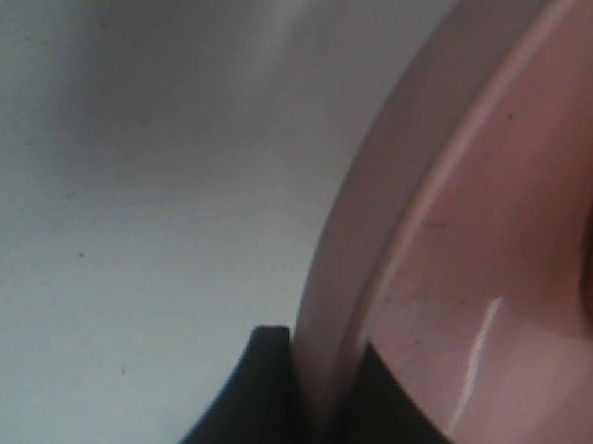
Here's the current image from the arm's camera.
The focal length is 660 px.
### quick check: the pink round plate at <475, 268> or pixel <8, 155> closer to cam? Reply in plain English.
The pink round plate at <475, 268> sits closer.

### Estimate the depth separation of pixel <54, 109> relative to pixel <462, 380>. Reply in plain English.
4.6 centimeters.

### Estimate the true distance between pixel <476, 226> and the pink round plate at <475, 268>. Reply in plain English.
About 0.9 centimeters.

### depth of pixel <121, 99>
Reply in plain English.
Pixel <121, 99> sits about 18.2 centimeters away.

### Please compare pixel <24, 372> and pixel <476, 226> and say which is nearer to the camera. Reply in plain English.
Looks like pixel <476, 226>.

